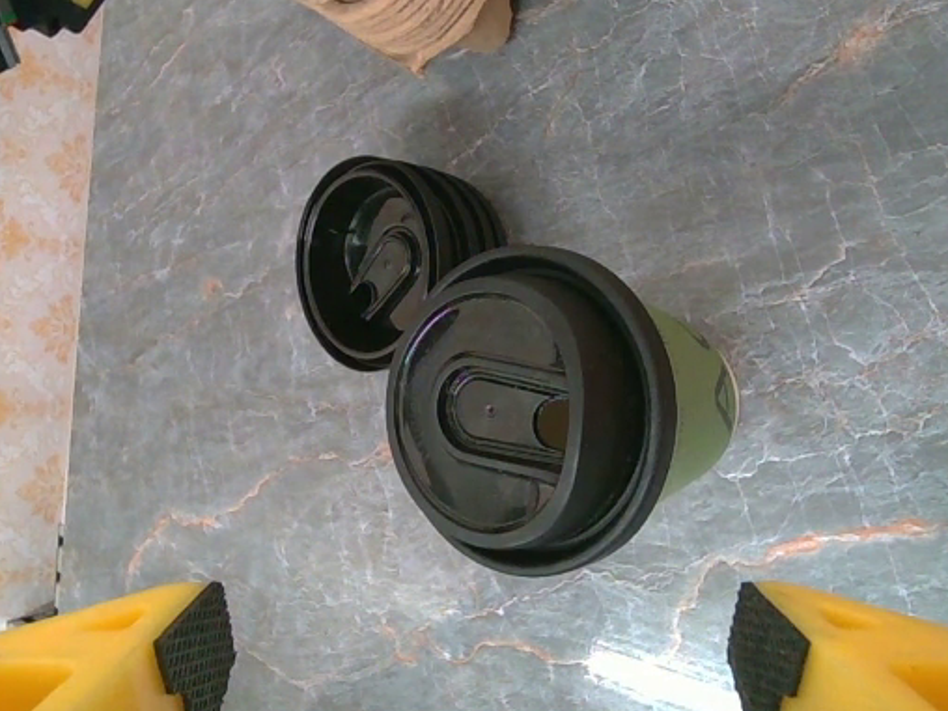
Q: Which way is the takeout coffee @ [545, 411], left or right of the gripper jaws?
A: right
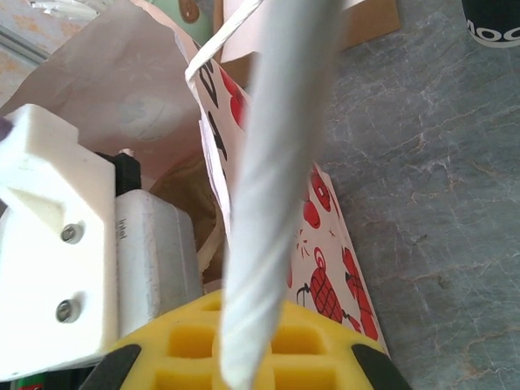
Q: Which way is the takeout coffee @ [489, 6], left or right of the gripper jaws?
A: right
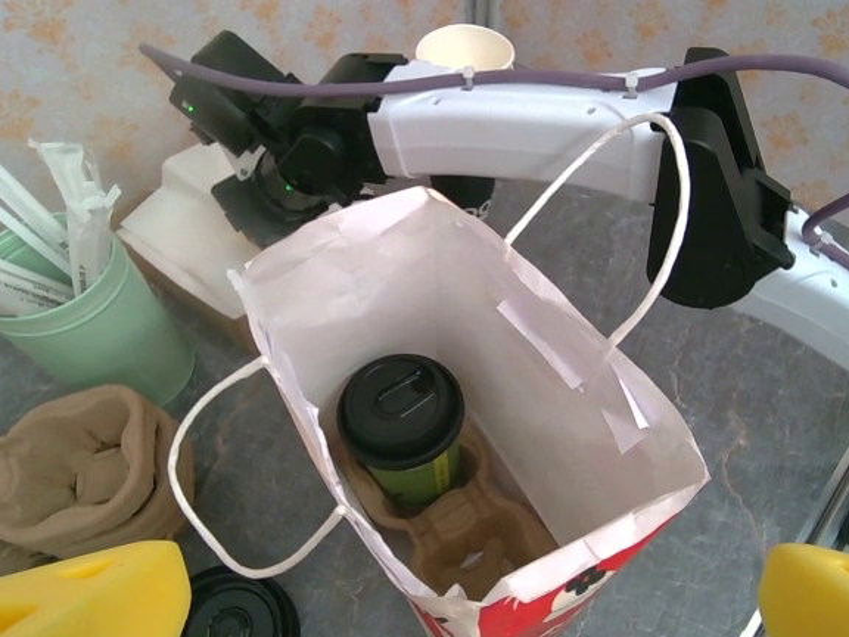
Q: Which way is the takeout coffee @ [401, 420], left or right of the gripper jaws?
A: left
